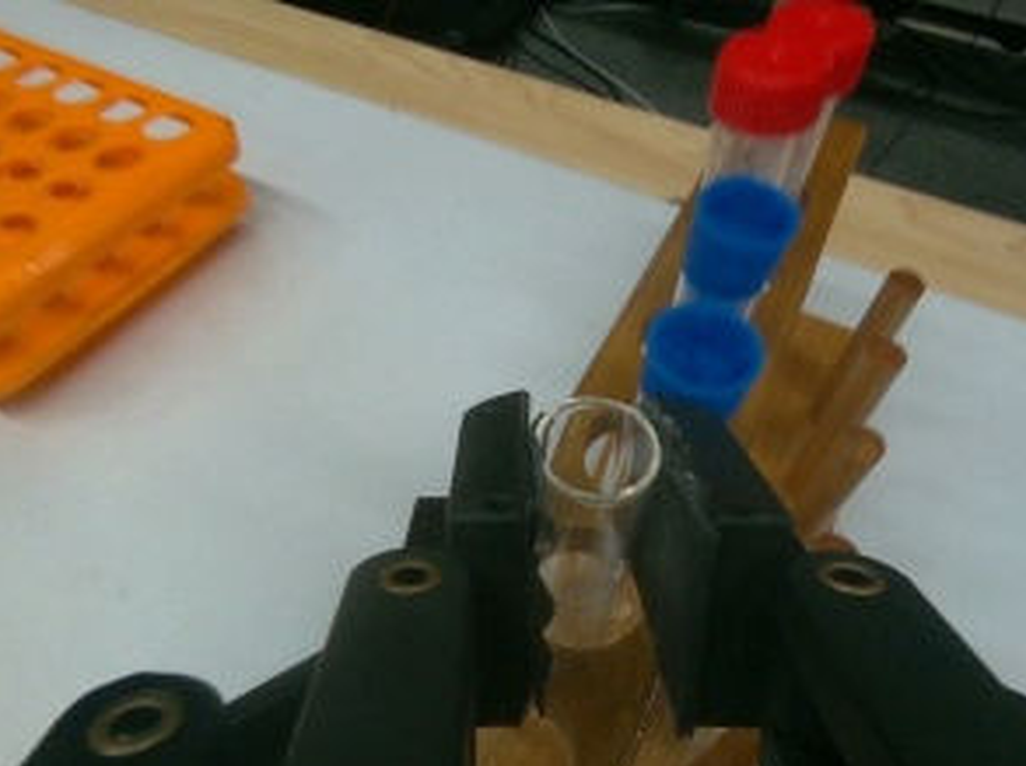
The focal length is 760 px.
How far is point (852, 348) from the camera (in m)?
0.192
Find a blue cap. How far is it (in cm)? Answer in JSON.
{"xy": [705, 348], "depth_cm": 8.8}
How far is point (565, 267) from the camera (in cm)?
29.9
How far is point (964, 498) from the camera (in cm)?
23.7
